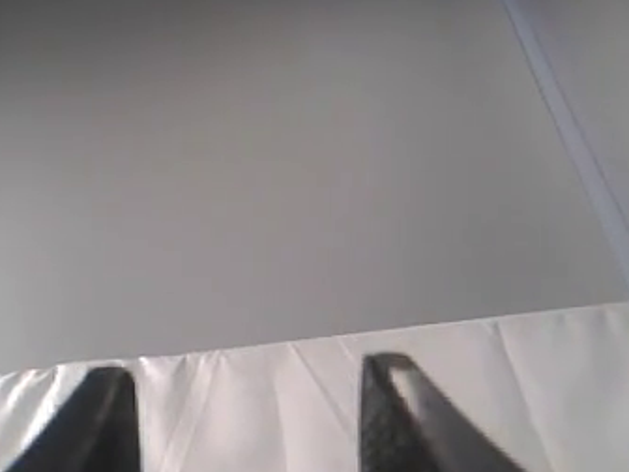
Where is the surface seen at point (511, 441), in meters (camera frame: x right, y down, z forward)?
(0.190, 0.198, 0.935)

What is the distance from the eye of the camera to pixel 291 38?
131.2 centimetres

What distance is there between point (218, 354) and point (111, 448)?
910mm

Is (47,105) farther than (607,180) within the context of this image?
Yes

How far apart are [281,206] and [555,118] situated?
36.6 cm

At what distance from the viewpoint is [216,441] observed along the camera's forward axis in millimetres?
946

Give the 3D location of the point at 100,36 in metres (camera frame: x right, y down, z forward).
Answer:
(-0.319, -0.297, 1.340)

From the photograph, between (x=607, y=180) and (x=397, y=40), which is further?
(x=397, y=40)

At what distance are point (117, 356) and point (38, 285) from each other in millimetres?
144

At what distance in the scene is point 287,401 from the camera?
3.172ft

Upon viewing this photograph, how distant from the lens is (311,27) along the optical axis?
4.338 ft

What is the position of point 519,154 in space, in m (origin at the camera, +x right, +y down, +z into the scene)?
(0.252, -0.101, 1.161)

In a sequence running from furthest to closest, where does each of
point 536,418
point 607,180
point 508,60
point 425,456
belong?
point 508,60 > point 607,180 > point 536,418 > point 425,456

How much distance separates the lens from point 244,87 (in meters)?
1.260

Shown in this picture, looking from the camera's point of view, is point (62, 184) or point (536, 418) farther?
point (62, 184)

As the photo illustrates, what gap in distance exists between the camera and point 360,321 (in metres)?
1.032

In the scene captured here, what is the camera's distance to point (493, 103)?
1214mm

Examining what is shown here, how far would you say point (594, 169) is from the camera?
1139mm

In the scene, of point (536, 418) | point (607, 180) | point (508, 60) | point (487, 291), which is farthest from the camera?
point (508, 60)

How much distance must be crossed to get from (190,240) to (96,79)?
329 millimetres

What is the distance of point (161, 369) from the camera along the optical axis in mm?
994

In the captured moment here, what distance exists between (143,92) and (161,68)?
0.173 feet

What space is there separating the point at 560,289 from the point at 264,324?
1.068 feet
